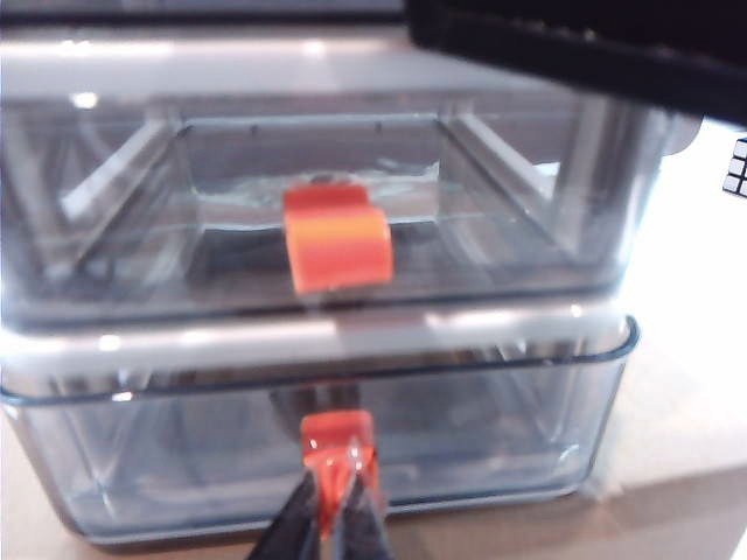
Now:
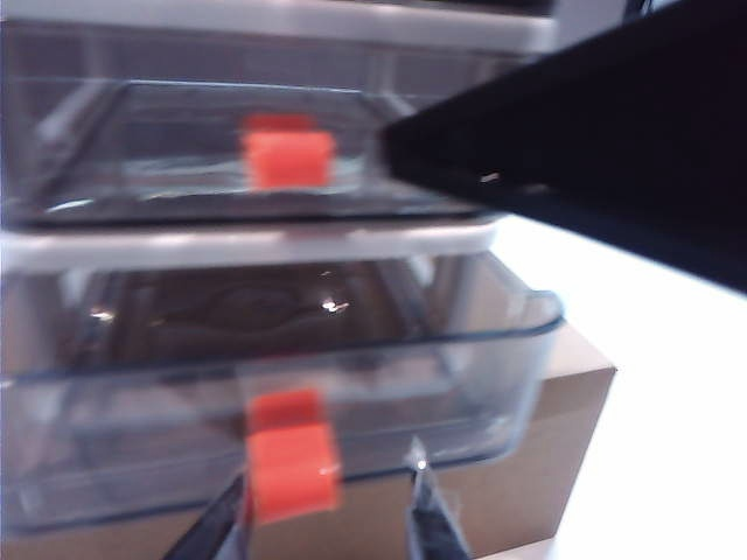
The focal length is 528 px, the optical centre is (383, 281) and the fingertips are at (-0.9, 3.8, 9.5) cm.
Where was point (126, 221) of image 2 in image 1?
[149, 316]
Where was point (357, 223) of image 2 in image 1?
[427, 307]
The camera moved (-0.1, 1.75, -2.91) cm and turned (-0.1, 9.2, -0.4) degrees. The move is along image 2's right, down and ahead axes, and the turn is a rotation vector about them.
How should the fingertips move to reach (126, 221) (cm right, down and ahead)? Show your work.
In image 1: (149, 316)
Lens distortion: small
With the camera's turn undone = (149, 316) rotated by (0.1, -9.2, 0.4) degrees = (39, 316)
Parallax in y = 316 - 221 = 95 px
Pixels from centre = 316 - 281 = 35 px
Depth = (focal length × move down - pixels from centre × move ahead) / parallax = (528 × 1.75 - 35 × (-2.91)) / 95 = (924 - (-101.85)) / 95 = 1025.85 / 95 = 10.8 cm
Right of the camera = (x - centre x) × depth / focal length = (126 - 383) × 10.8 / 528 = -5.3 cm
Down from the camera = (y - centre y) × depth / focal length = (221 - 281) × 10.8 / 528 = -1.2 cm
Offset = (right, down, depth) - fingertips = (-5.3, -1.2, 10.8) - (-0.9, 3.8, 9.5) = (-4.4, -5.0, 1.3) cm
Between the fingers? no
